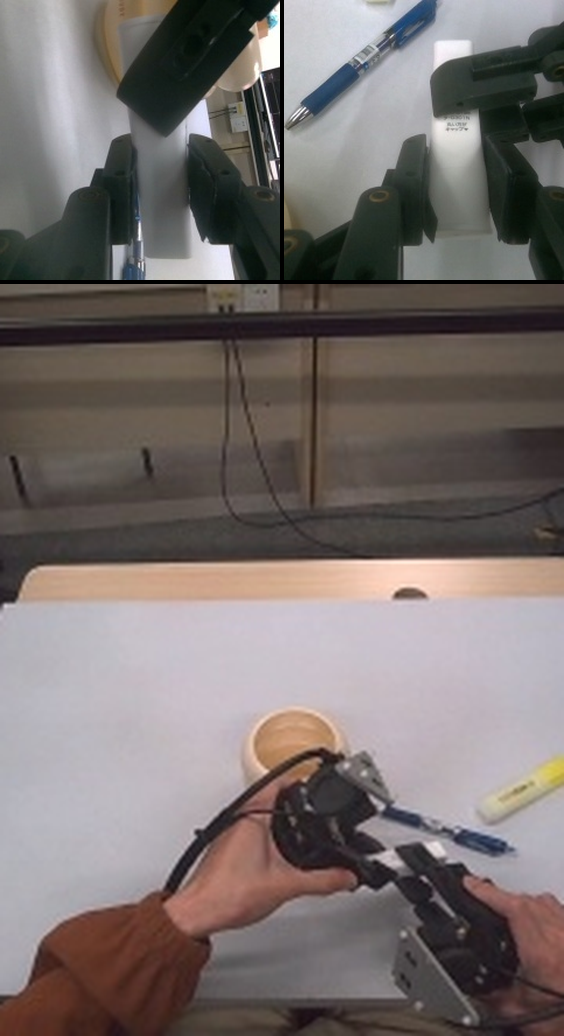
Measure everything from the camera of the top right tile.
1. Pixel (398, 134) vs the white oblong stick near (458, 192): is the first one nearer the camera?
No.
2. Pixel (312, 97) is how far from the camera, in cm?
Approximately 15.3 cm.
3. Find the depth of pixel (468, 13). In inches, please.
Approximately 8.1 in.
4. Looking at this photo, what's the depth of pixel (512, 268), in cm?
Approximately 15.0 cm.
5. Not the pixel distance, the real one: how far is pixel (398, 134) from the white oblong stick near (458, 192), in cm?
Approximately 8.5 cm.
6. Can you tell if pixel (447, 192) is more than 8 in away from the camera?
No.
